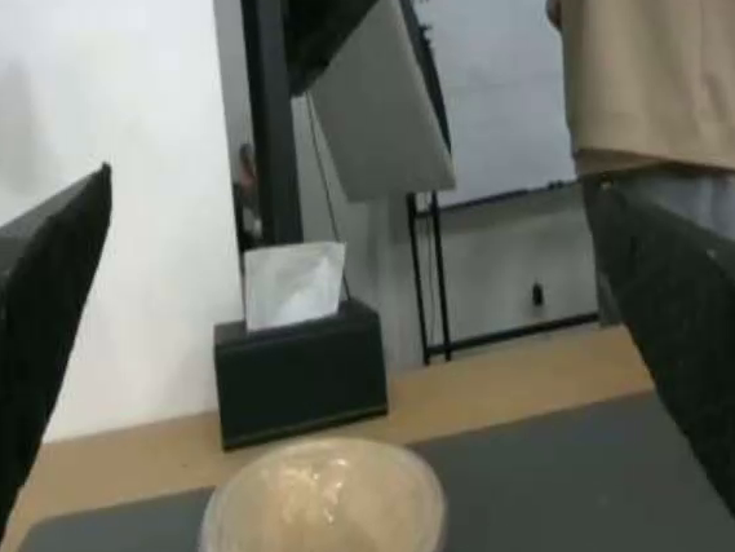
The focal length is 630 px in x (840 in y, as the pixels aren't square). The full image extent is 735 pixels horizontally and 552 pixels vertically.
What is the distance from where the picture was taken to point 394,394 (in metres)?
0.845

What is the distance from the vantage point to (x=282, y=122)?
1019 mm

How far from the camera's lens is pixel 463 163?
303.6cm

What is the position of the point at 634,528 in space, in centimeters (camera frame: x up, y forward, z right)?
(-14.1, 50.6, 20.0)

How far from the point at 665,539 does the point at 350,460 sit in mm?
231

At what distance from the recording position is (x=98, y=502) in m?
0.663

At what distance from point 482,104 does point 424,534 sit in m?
2.773

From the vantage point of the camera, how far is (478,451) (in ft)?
2.140

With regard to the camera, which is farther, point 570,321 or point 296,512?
point 570,321

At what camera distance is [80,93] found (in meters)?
0.822

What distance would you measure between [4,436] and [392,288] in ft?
10.334

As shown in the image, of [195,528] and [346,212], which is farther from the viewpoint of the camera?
[346,212]

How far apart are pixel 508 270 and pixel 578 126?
75.51 inches

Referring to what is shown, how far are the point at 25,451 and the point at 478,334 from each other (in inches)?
127.21

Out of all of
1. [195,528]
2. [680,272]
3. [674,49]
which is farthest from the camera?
[674,49]

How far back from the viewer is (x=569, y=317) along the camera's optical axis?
129.93 inches

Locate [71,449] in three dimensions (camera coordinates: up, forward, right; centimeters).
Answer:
(-17.4, 81.7, -39.7)

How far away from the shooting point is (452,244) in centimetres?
321.6

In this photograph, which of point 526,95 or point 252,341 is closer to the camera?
point 252,341

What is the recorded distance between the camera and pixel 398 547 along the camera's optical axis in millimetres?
426

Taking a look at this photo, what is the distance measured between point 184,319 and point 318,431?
9.67 inches

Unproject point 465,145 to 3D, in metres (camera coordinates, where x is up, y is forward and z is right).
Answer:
(0.474, 3.029, 0.461)

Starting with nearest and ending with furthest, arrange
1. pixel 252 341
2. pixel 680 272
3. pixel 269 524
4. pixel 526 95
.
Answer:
pixel 680 272
pixel 269 524
pixel 252 341
pixel 526 95
